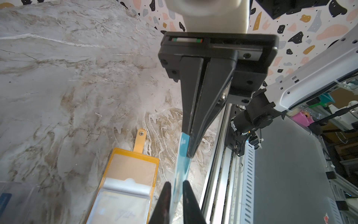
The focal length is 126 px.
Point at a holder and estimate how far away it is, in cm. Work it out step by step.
Position in the image: (133, 166)
Endpoints: (104, 172), (154, 190)
Span in the image = sqrt((154 - 104)**2 + (190 - 172)**2) = 53 px
Real span ~ 10.5 cm
Distance from the camera = focal length * real span / span in the image = 126 * 10.5 / 53 = 25.0 cm
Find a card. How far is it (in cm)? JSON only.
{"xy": [183, 155], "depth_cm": 10.4}
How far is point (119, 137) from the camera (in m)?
0.298
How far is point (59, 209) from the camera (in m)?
0.207
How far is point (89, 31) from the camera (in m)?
0.428
